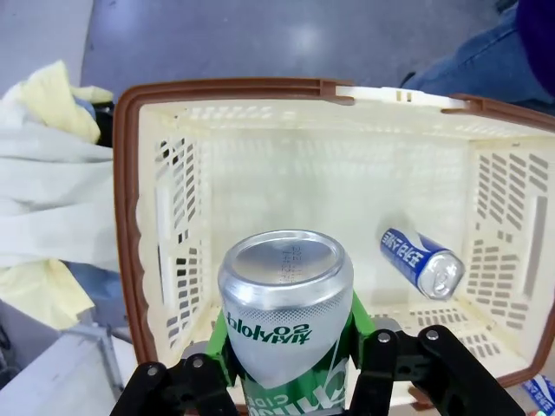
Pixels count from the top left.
The image puts pixel (x=471, y=244) at a depth of thirty-eight centimetres.
Between the green can near (x=285, y=303) and pixel (x=100, y=404), the distance is one hundred eighty centimetres.
Along the camera's viewing axis, pixel (x=172, y=22) is one hundred nineteen centimetres out.
The actual distance between pixel (x=422, y=107) and pixel (x=172, y=22) is close to one hundred forty-five centimetres.
From the lens, pixel (x=100, y=404) is about one hundred twenty-seven centimetres away.
